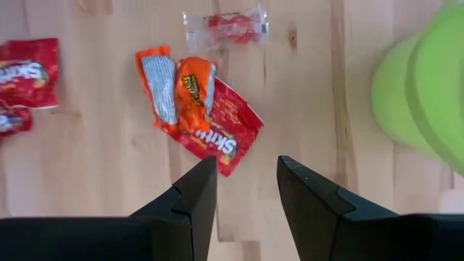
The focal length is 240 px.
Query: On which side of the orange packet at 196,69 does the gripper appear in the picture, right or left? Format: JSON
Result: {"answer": "right"}
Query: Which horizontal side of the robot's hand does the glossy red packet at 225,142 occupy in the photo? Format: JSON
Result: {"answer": "left"}
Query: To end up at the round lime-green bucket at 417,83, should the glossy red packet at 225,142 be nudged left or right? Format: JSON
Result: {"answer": "right"}
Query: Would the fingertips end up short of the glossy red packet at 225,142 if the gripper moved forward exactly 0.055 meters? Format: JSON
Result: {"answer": true}
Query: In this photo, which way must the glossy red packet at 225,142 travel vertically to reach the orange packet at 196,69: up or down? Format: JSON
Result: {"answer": "up"}
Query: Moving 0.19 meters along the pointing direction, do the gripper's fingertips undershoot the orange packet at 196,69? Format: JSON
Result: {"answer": false}
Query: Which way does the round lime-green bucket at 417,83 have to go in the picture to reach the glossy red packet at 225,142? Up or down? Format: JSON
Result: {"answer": "down"}
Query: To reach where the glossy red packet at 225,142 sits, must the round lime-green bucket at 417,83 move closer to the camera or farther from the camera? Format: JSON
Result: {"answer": "farther"}
